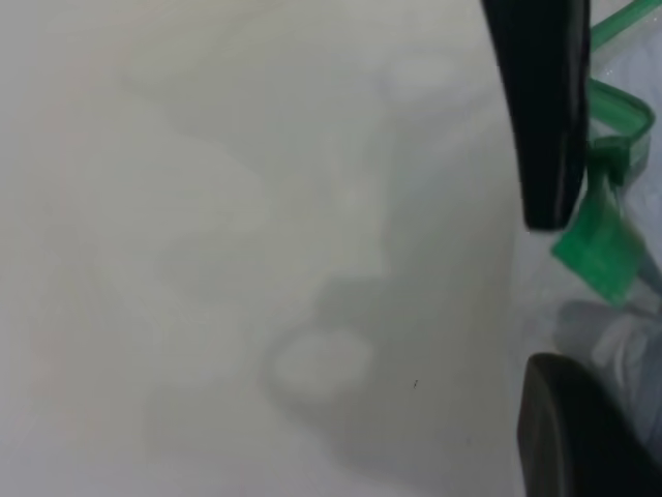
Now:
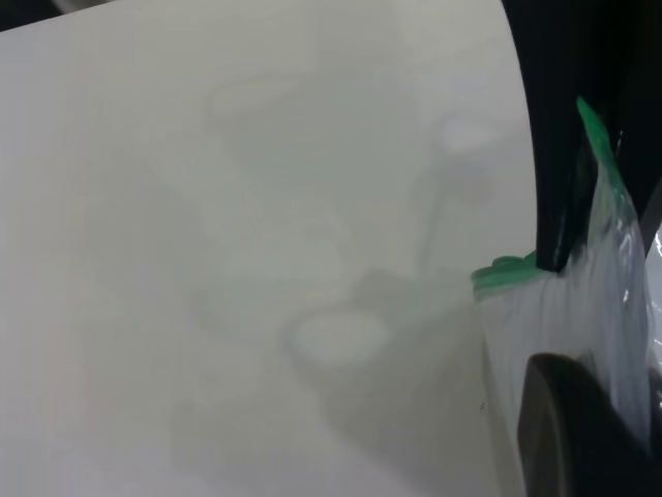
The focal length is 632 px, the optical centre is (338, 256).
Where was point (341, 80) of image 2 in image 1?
[227, 34]
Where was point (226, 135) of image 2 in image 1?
[103, 113]
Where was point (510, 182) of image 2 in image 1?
[419, 129]
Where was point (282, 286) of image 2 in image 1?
[182, 279]
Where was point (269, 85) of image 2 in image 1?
[147, 49]
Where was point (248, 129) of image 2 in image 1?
[128, 104]
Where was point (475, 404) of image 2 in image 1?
[402, 383]
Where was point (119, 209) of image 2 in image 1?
out of view
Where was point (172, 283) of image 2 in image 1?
[57, 293]
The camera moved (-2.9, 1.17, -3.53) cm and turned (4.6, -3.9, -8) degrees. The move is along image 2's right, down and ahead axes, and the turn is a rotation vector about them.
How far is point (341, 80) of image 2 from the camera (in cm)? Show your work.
Same point in image 1: (227, 34)
Lens distortion: small
With the camera's turn undone = (227, 34) rotated by (-4.6, 3.9, 8) degrees = (300, 81)
Parallax in x = 300 - 341 = -41 px
Pixels from centre = 300 - 338 = -38 px
Depth = (focal length · move right - pixels from centre · move ahead) / parallax = (632 · (-2.9) - (-38) · (-3.53)) / (-41) = (-1832.8 - 134.14) / (-41) = -1966.94 / (-41) = 48.0 cm
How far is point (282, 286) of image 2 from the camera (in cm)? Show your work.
Same point in image 1: (182, 279)
Lens distortion: small
With the camera's turn undone = (182, 279) rotated by (-4.6, 3.9, 8) degrees = (221, 310)
Parallax in x = 221 - 282 = -61 px
Pixels from centre = 221 - 338 = -117 px
Depth = (focal length · move right - pixels from centre · move ahead) / parallax = (632 · (-2.9) - (-117) · (-3.53)) / (-61) = (-1832.8 - 413.01) / (-61) = -2245.81 / (-61) = 36.8 cm
